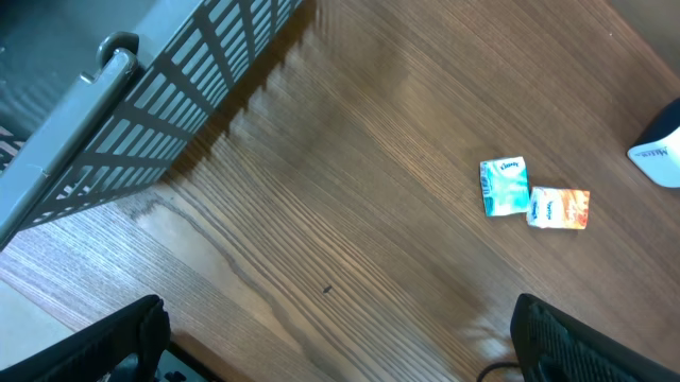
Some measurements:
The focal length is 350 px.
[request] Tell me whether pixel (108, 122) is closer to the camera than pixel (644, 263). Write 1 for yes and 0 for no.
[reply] 1
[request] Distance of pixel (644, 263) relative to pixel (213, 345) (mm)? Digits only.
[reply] 610
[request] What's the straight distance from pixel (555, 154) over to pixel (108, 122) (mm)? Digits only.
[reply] 515
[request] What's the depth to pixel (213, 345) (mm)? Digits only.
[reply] 425
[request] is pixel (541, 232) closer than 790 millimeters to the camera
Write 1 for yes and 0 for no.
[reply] 1
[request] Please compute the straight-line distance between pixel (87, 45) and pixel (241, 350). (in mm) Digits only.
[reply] 408
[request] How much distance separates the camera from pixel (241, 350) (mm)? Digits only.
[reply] 429
